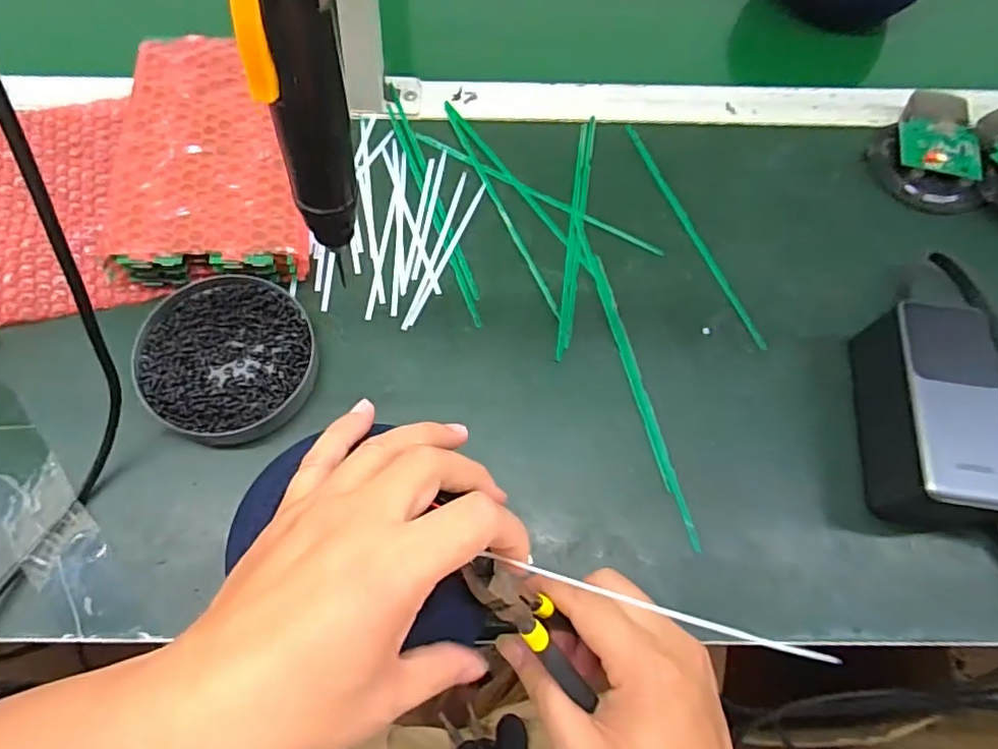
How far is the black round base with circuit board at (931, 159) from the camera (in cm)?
47.9
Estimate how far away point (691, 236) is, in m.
0.447
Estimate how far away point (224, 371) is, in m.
0.384
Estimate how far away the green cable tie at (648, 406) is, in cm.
40.0
